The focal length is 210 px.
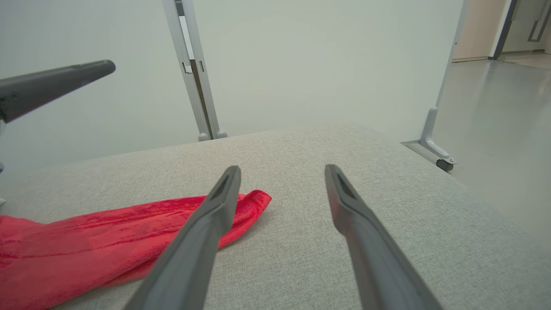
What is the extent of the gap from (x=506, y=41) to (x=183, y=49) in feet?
13.99

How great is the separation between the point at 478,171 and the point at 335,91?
2.587 feet

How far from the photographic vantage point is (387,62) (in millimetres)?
825

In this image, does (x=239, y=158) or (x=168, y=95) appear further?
(x=168, y=95)

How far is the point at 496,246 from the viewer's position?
0.729 feet

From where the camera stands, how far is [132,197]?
313 mm

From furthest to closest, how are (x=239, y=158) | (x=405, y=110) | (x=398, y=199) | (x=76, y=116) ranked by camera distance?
(x=405, y=110) > (x=76, y=116) > (x=239, y=158) > (x=398, y=199)

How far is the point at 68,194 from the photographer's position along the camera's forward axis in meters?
0.33

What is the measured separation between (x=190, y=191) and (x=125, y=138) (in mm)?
671

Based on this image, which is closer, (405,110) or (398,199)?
(398,199)

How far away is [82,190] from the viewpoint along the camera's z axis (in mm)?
338

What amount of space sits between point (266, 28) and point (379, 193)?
2.159ft

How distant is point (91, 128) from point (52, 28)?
32.7cm

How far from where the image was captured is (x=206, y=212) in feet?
0.26

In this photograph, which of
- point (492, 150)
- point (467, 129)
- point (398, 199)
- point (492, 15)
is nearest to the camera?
point (398, 199)

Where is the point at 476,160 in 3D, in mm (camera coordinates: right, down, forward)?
(1016, 28, 1045)

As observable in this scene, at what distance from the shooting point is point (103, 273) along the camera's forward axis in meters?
0.19

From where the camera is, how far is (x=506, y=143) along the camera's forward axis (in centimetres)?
115.5

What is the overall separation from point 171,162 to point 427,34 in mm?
991

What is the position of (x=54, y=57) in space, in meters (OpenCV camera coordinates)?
(-0.698, -0.310, 0.637)

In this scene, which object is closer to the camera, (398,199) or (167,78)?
(398,199)

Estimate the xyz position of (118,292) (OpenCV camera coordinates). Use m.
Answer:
(-0.151, 0.133, 0.199)

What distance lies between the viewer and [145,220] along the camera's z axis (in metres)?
0.24
